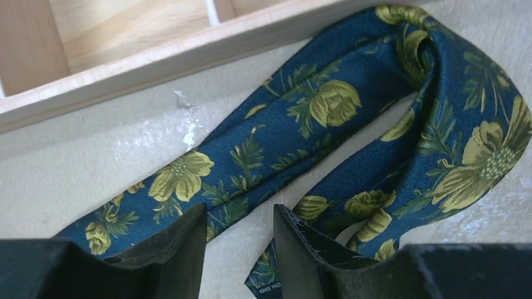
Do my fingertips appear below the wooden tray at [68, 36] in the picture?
Yes.
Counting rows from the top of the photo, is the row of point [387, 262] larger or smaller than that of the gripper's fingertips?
The row number is larger for point [387, 262].
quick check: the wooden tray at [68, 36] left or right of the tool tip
From what I can see, left.
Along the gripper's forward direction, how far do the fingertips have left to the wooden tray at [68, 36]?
Approx. 9 centimeters.
